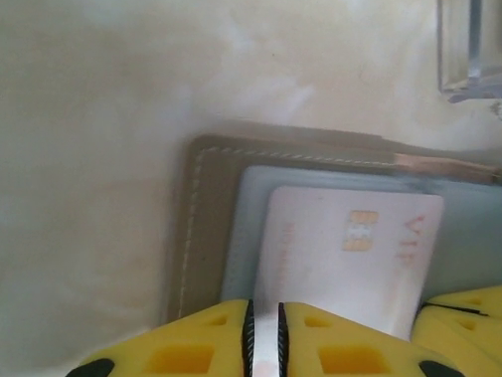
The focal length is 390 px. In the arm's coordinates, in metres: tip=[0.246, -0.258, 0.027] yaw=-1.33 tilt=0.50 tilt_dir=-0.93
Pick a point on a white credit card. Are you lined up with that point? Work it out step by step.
White credit card: at (351, 260)
Going straight down, the gripper lands at: (252, 302)
Offset right in the image ≈ 0.029 m
Offset up in the image ≈ 0.007 m
Image right, in the arm's axes = (cos(yaw), sin(yaw)) = (cos(-1.33), sin(-1.33)) = (0.238, -0.971)
Image up, in the arm's axes = (-sin(yaw), cos(yaw)) = (0.971, 0.238)
Move = offset right · image right + offset up · image up = 0.029 · (0.238, -0.971) + 0.007 · (0.971, 0.238) = (0.014, -0.026) m
New position = tip + move = (0.246, -0.258) + (0.014, -0.026) = (0.260, -0.284) m
Distance to move = √(0.014² + (-0.026)²) = 0.030 m
Lined up (within 0.02 m)? 0.030 ≥ 0.02, so no
